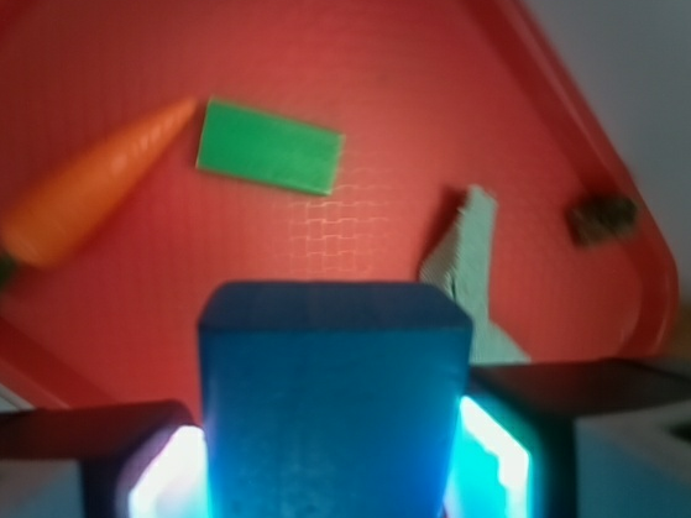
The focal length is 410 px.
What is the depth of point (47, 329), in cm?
17.2
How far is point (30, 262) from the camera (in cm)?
15.4
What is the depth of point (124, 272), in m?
0.174
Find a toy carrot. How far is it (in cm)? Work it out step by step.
Position in the image: (62, 212)
Edge pixels: (50, 174), (98, 228)
Size in the image = sqrt((98 - 50)**2 + (228 - 174)**2) = 72 px
Real size ~ 2.6 cm
Depth = focal length * real size / size in the image = 410 * 2.6 / 72 = 14.8 cm
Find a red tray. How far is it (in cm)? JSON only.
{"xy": [422, 59], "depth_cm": 18.3}
